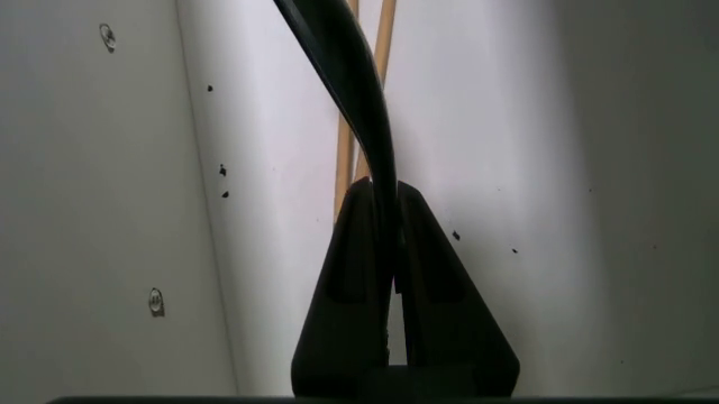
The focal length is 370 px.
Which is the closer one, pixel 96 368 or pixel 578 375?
pixel 96 368

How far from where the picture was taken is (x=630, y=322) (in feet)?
0.585

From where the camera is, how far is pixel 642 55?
0.182 metres

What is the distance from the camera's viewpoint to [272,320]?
19.2 centimetres

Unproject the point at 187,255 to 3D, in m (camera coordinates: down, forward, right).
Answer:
(0.023, 0.161, -0.074)

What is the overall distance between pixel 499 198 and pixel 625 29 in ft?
0.349

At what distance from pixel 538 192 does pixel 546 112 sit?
0.041 meters

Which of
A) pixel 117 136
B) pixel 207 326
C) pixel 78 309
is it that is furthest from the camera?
pixel 207 326

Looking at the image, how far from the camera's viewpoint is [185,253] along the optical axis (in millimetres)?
160

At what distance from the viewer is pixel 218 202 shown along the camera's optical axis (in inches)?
7.54

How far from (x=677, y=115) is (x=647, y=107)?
15mm

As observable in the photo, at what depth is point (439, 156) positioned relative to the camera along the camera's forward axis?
0.615 feet

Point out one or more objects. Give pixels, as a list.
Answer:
- spoon handle (351, 83)

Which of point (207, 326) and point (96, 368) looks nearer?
point (96, 368)

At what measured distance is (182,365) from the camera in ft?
0.465

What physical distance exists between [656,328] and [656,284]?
21 millimetres

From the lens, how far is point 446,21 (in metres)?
0.188

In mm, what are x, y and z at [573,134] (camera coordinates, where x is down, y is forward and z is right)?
(-34, 183, 110)
